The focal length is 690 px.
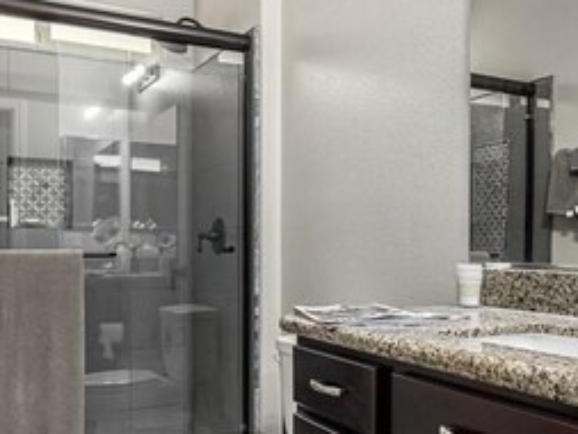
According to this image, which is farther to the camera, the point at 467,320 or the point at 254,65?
the point at 254,65

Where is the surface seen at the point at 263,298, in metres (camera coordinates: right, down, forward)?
(-0.10, 0.33, 2.81)

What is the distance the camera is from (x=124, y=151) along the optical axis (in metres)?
2.96

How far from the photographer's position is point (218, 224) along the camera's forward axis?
2930 mm

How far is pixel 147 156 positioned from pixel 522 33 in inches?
69.5

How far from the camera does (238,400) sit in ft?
9.35

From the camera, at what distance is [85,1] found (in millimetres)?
3331

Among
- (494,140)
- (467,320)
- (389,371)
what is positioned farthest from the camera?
(494,140)

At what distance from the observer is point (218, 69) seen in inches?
117

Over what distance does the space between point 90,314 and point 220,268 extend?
554mm

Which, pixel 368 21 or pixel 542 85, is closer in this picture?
pixel 542 85

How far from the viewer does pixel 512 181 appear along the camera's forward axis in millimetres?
1698

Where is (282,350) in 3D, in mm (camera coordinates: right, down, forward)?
(-18, 437, 2237)

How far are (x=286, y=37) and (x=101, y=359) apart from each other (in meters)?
1.50

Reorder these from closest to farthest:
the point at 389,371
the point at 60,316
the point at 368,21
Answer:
the point at 389,371, the point at 368,21, the point at 60,316

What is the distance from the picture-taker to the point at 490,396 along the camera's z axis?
0.99 m

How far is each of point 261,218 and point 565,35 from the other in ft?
4.88

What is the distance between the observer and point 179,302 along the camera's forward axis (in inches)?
118

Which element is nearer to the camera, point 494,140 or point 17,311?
point 494,140

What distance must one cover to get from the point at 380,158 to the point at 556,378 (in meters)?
1.34

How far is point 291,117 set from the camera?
8.96 feet

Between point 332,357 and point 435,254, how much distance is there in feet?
2.09

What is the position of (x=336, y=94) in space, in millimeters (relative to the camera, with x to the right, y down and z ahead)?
(172, -423, 2401)
